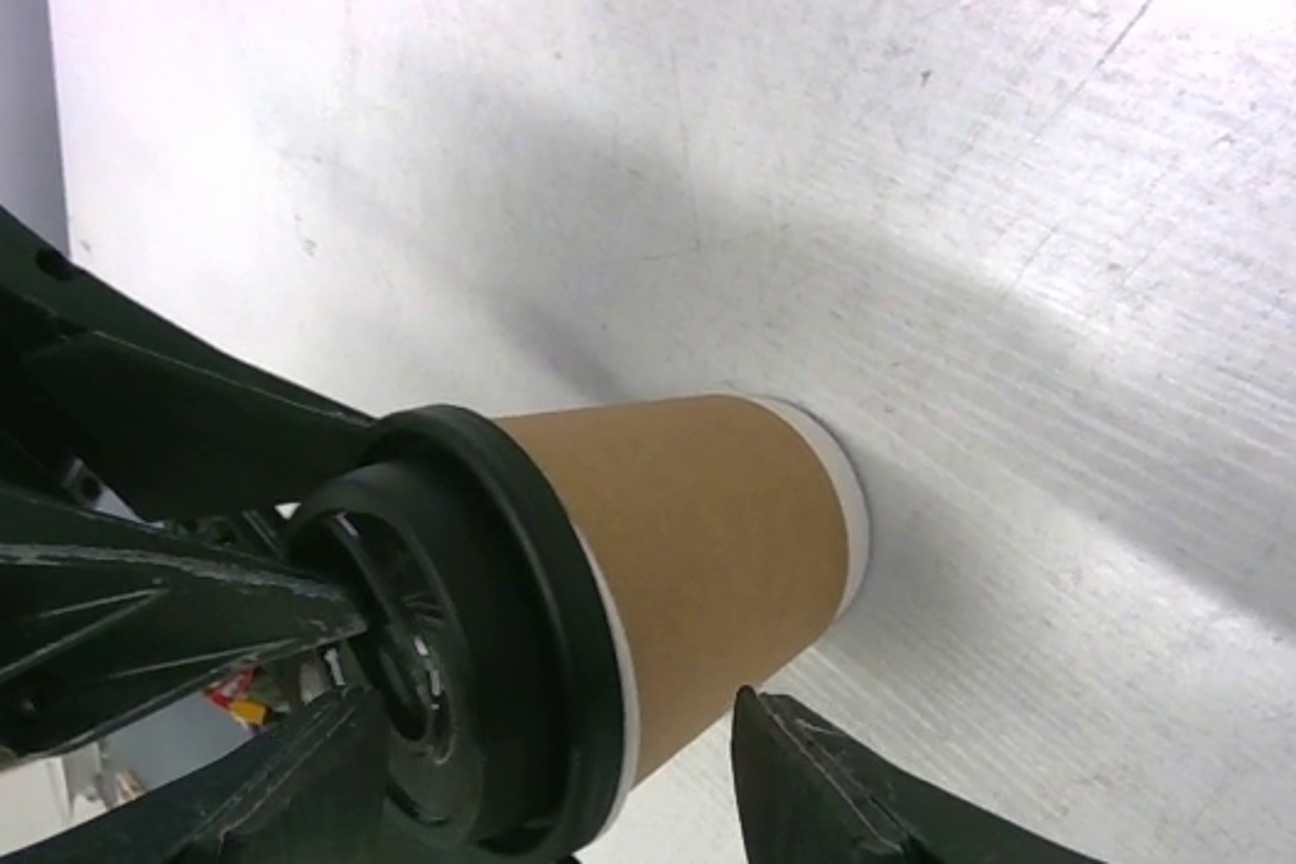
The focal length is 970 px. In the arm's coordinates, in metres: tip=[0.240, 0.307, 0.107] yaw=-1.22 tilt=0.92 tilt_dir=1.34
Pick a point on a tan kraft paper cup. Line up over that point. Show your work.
Tan kraft paper cup: at (717, 509)
Going straight down, the gripper lands at: (552, 658)
Gap right in the picture ≈ -0.007 m (measured parallel to the ground, though from here the point appears right of the landing spot)
Gap up in the picture ≈ 0.011 m
Picture right, in the arm's axes = (cos(yaw), sin(yaw)) = (cos(-1.22), sin(-1.22)) = (0.344, -0.939)
Picture up, in the arm's axes = (-sin(yaw), cos(yaw)) = (0.939, 0.344)
Move = gap right · picture right + gap up · picture up = -0.007 · (0.344, -0.939) + 0.011 · (0.939, 0.344) = (0.008, 0.010) m
Target = tip + move = (0.240, 0.307) + (0.008, 0.010) = (0.248, 0.317) m
Length of the move = √(0.008² + 0.010²) = 0.013 m
Lined up already (within 0.02 m)? 0.013 < 0.02, so yes
